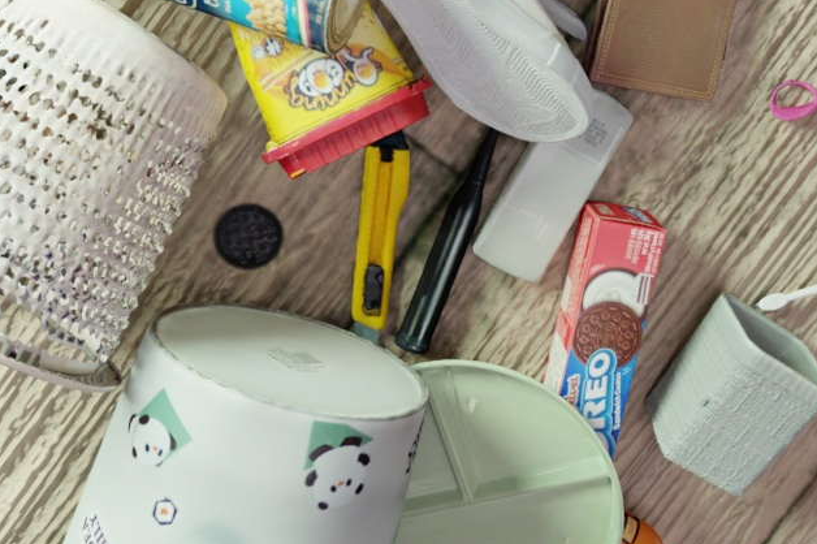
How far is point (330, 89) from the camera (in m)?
0.720
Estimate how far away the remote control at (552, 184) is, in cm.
87.4
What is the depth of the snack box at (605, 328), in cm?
89.3
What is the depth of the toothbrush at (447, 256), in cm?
86.3
